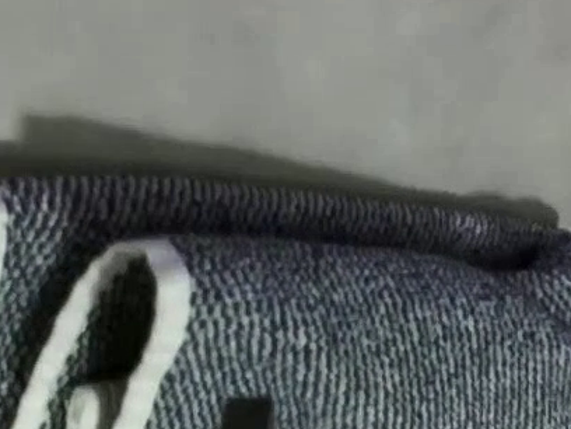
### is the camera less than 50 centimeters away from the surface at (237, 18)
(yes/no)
Yes.

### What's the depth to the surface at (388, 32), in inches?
12 inches.

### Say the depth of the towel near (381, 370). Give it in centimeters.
28 centimeters.

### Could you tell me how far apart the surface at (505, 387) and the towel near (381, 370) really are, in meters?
0.05 meters.

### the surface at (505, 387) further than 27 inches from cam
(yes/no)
No.

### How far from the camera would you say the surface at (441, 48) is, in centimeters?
32 centimeters.

